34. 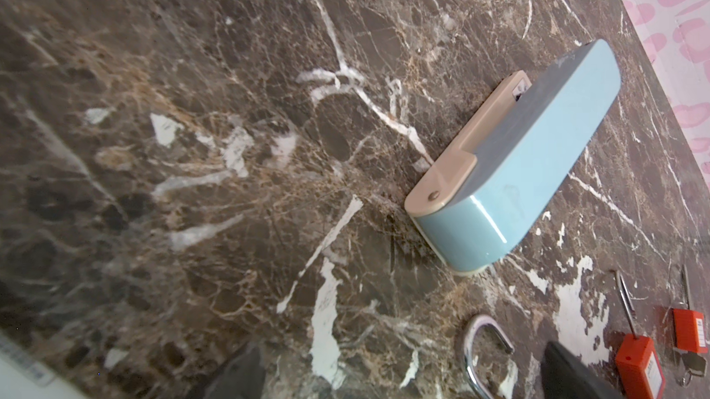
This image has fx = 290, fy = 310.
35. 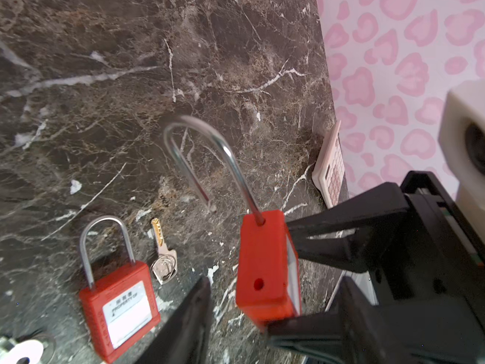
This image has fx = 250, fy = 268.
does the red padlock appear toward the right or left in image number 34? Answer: right
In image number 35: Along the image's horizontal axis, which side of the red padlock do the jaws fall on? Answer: right
